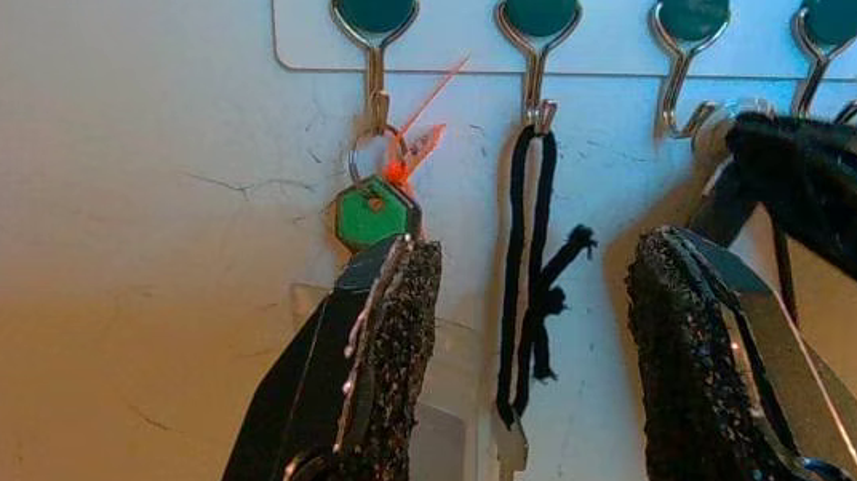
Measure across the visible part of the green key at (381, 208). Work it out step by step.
True span ≈ 1.7 cm
Endpoints: (336, 222), (412, 200)
Span in pixels = √((412 - 336)² + (222 - 200)²) = 79 px
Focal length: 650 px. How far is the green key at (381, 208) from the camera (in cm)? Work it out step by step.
Depth = focal length · true span / span in pixels = 650 · 1.7 / 79 = 14.0 cm
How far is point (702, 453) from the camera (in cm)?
7.4
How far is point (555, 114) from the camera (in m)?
0.142
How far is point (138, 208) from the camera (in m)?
0.136
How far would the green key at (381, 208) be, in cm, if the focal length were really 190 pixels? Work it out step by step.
Depth = focal length · true span / span in pixels = 190 · 1.7 / 79 = 4.1 cm
